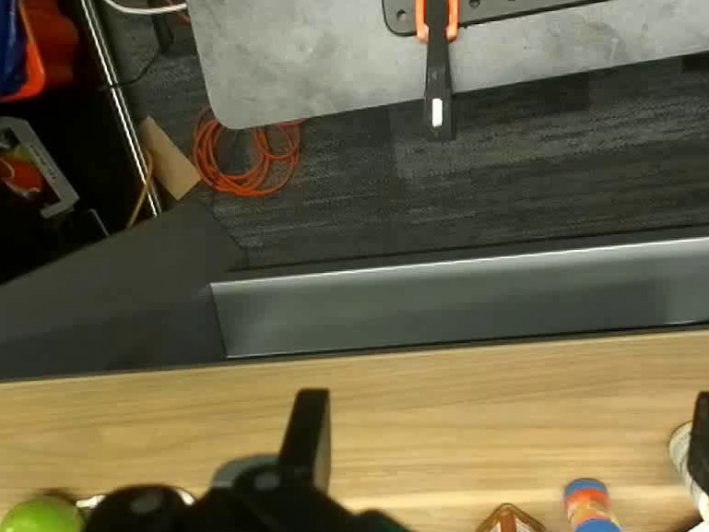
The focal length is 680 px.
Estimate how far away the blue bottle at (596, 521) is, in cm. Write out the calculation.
True size: about 3.1 cm
Edges: (570, 526), (614, 518)
Size in the image = sqrt((614 - 570)^2 + (526 - 518)^2) = 45 px
Depth = focal length * true size / size in the image = 680 * 3.1 / 45 = 46.8 cm
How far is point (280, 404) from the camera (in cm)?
52.0
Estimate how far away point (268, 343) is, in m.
1.356
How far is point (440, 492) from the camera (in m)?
0.528
